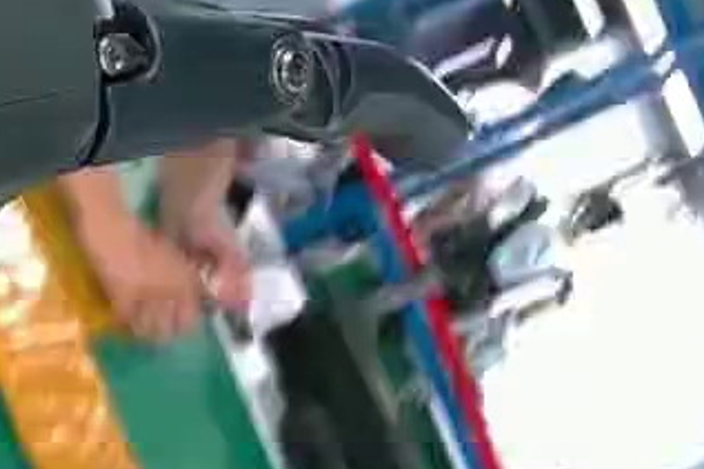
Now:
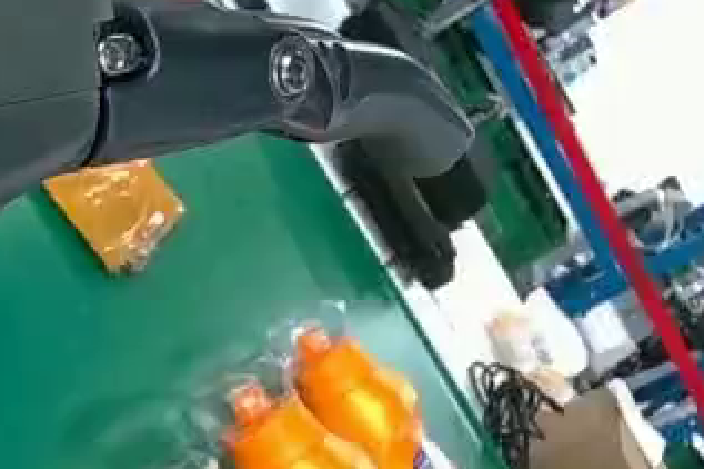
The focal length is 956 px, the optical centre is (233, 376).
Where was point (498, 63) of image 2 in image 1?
[421, 346]
